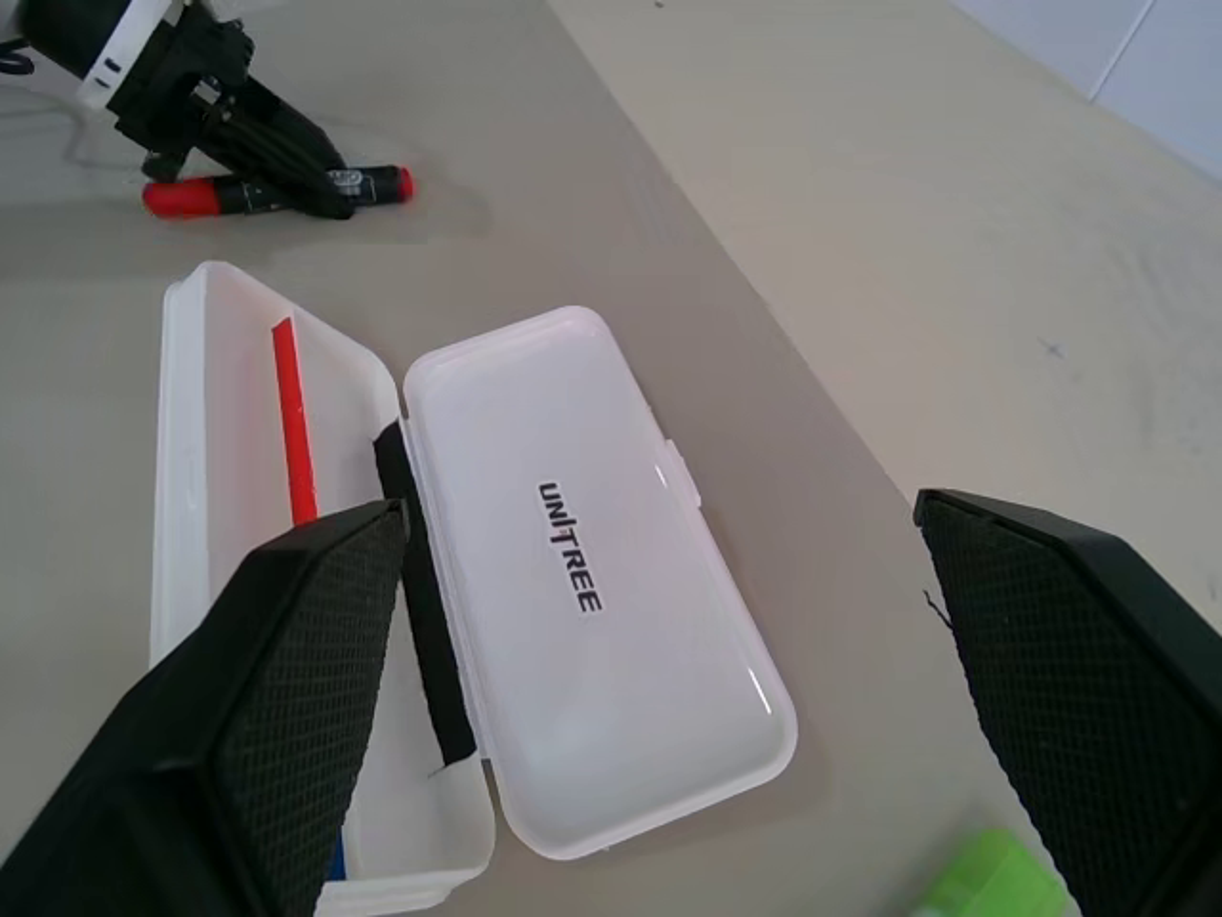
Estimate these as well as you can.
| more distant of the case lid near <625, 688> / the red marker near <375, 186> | the red marker |
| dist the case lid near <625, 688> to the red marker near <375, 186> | 0.285 metres |
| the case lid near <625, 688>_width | 0.087 metres |
